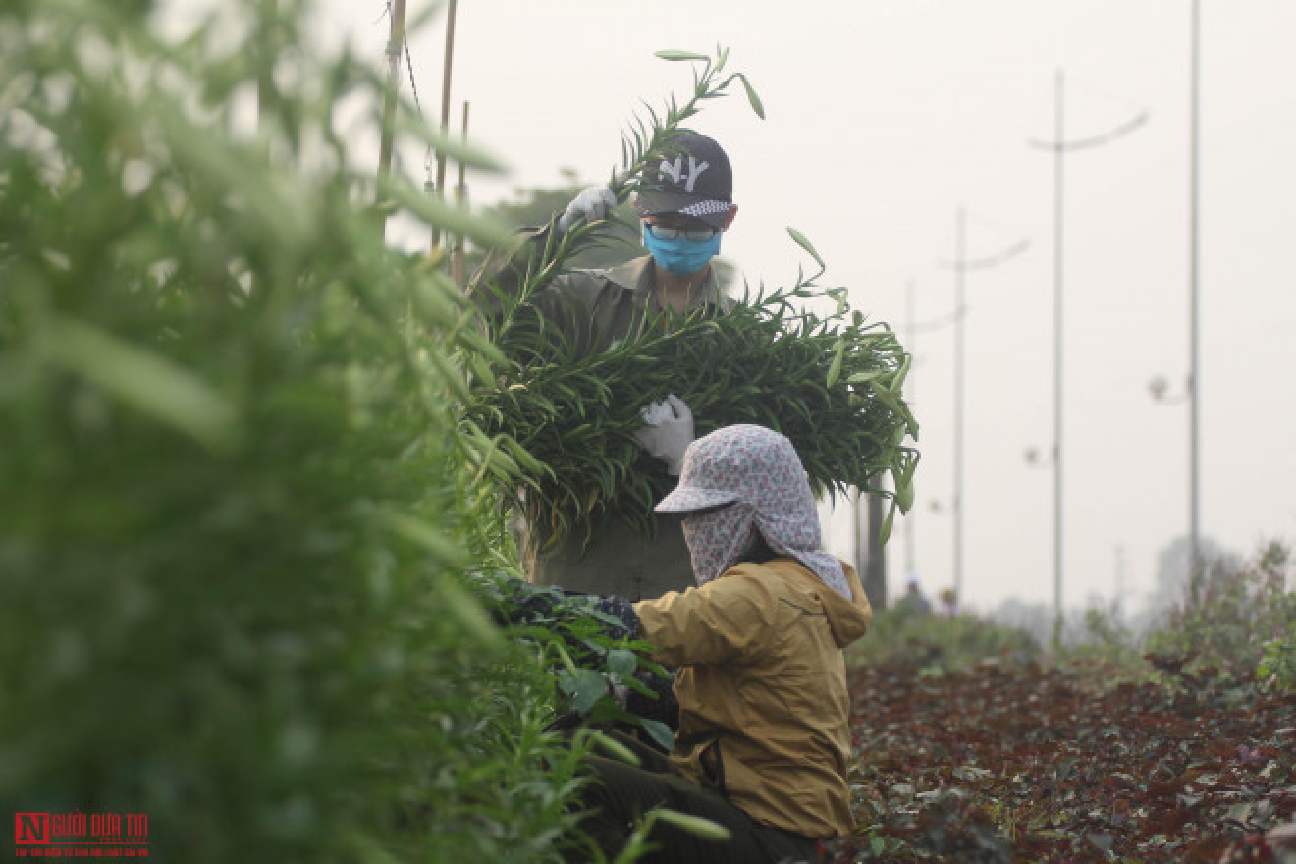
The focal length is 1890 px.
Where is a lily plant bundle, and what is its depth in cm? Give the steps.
Position in the image: (692, 366)
Opposite edges: (472, 393), (908, 366)
Size in pixels = sqrt((908 - 472)^2 + (393 - 366)^2) = 437 px
True size ≈ 86.1 cm
Depth = focal length * true size / size in pixels = 1890 * 86.1 / 437 = 372.4 cm
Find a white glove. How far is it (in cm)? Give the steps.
Position in the image: (666, 431)
Opposite edges: (666, 397), (672, 476)
Size in pixels = sqrt((672 - 666)^2 + (476 - 397)^2) = 79 px
True size ≈ 15.3 cm
Depth = focal length * true size / size in pixels = 1890 * 15.3 / 79 = 366.0 cm
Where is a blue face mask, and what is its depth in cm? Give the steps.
Position in the image: (682, 252)
Opposite edges: (645, 246), (717, 254)
Size in pixels = sqrt((717 - 645)^2 + (254 - 246)^2) = 72 px
True size ≈ 15.6 cm
Depth = focal length * true size / size in pixels = 1890 * 15.6 / 72 = 409.5 cm
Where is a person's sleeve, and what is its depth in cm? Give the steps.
Position in the image: (709, 623)
Opposite edges: (641, 633), (776, 609)
Size in pixels = sqrt((776 - 641)^2 + (633 - 609)^2) = 137 px
True size ≈ 23.6 cm
Depth = focal length * true size / size in pixels = 1890 * 23.6 / 137 = 325.6 cm
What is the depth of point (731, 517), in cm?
343.9
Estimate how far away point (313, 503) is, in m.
2.143
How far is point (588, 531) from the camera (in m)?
3.701
